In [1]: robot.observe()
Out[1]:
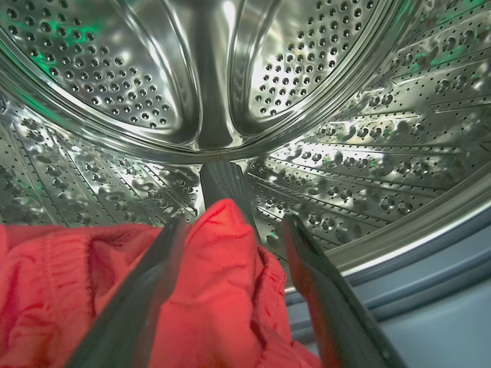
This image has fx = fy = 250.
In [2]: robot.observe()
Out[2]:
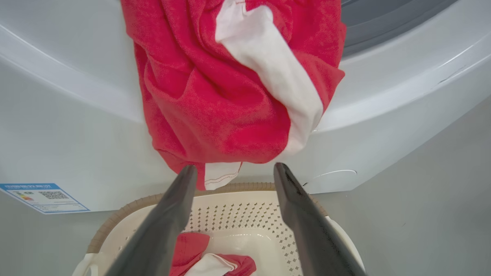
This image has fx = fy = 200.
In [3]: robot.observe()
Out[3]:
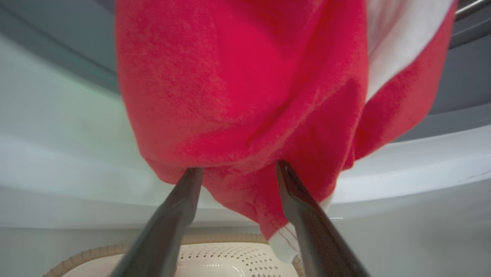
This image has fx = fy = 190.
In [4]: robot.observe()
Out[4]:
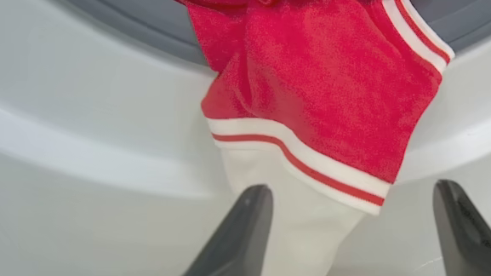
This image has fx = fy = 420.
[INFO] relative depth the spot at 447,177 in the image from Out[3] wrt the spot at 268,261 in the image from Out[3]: -8.3 cm
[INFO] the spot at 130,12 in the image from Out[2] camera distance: 9.8 cm
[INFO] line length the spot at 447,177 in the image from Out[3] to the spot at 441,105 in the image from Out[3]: 9.3 cm
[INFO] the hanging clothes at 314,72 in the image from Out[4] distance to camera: 15.8 cm
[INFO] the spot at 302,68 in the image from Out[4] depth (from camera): 15.9 cm
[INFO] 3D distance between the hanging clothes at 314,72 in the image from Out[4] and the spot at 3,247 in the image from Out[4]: 20.6 cm
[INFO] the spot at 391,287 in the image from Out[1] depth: 14.0 cm
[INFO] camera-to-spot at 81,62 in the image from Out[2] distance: 12.3 cm
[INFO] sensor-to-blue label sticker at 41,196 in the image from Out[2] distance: 22.1 cm
